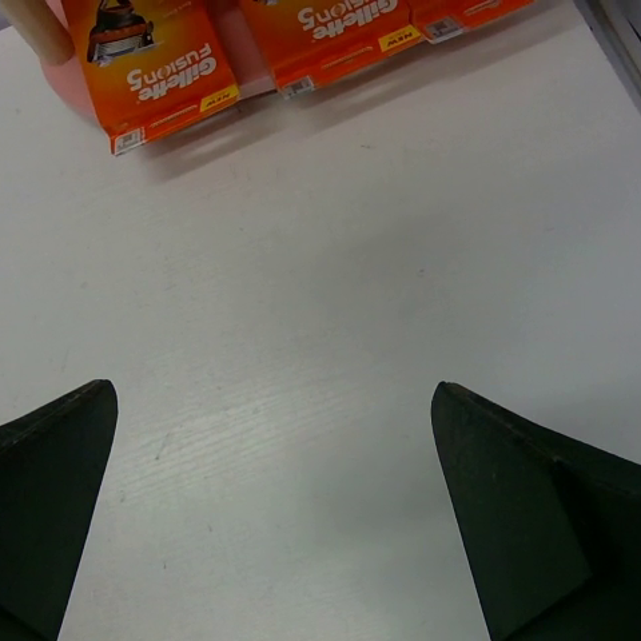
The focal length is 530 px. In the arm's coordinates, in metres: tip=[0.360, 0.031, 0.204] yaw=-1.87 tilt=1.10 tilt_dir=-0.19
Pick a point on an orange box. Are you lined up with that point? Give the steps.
Orange box: at (152, 59)
Where the gripper would land if it went straight down: (332, 415)
Offset right in the picture ≈ -0.119 m
Offset up in the picture ≈ 0.249 m
Picture right, in the arm's axes = (cos(yaw), sin(yaw)) = (cos(-1.87), sin(-1.87)) = (-0.295, -0.956)
Picture up, in the arm's axes = (-sin(yaw), cos(yaw)) = (0.956, -0.295)
Move = offset right × picture right + offset up × picture up = -0.119 × (-0.295, -0.956) + 0.249 × (0.956, -0.295) = (0.273, 0.040) m
Goal = tip + move = (0.360, 0.031) + (0.273, 0.040) = (0.633, 0.071) m
Distance to move = √(0.273² + 0.040²) = 0.276 m
Lined up (within 0.02 m)? 0.276 ≥ 0.02, so no
